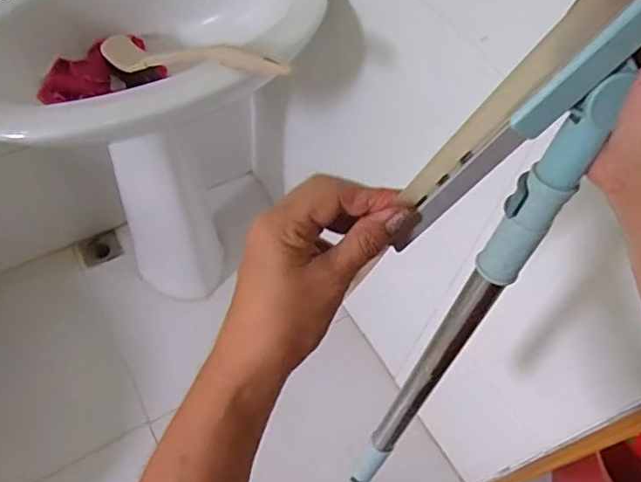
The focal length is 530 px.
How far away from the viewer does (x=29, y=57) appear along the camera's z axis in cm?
82.5

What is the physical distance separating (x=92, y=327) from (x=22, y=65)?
2.789 feet

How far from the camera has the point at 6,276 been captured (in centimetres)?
146.0

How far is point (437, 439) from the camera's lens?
4.147ft

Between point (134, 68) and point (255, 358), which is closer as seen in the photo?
point (255, 358)

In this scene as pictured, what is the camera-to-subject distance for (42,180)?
1.400m

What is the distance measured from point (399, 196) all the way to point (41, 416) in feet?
4.571

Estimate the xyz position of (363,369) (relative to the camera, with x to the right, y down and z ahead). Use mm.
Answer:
(106, 319, 1329)

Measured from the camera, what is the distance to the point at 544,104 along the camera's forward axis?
0.760ft

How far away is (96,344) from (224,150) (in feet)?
2.201

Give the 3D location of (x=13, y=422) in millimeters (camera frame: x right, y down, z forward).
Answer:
(-762, 449, 1326)

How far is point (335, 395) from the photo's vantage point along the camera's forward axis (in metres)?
1.277

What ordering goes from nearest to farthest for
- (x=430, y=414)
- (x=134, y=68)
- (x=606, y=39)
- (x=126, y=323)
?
(x=606, y=39)
(x=134, y=68)
(x=430, y=414)
(x=126, y=323)

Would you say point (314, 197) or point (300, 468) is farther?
point (300, 468)

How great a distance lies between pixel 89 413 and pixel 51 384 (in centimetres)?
12.9

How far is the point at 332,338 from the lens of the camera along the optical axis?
4.363 ft

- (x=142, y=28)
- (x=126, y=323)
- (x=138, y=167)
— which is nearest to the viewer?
(x=142, y=28)

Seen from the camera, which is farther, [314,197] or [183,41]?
[183,41]

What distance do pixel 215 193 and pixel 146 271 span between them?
0.291 metres

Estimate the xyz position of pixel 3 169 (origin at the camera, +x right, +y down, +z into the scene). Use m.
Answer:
(-0.788, -0.177, 1.316)

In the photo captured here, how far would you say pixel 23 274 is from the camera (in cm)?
147.7

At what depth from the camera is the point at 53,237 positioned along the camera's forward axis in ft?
4.926

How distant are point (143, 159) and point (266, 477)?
0.724m
